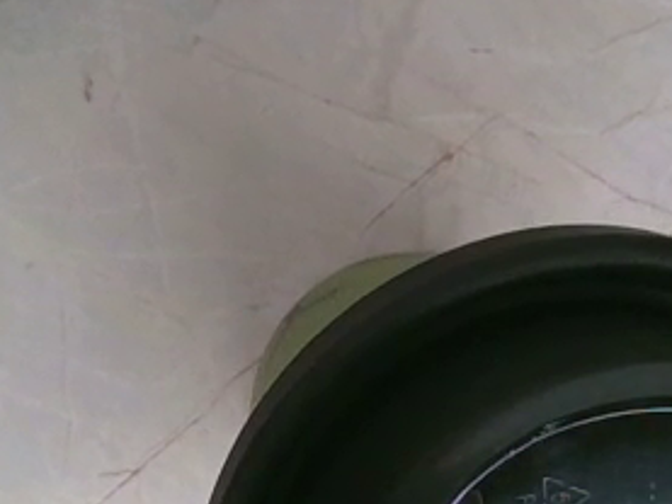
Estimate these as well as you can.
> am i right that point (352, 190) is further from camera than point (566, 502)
yes
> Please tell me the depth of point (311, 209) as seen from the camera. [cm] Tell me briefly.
That's 20.5 cm.
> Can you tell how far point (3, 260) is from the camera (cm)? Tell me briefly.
That's 19.6 cm.
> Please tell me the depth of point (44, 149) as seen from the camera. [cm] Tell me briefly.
Roughly 19.6 cm from the viewpoint.
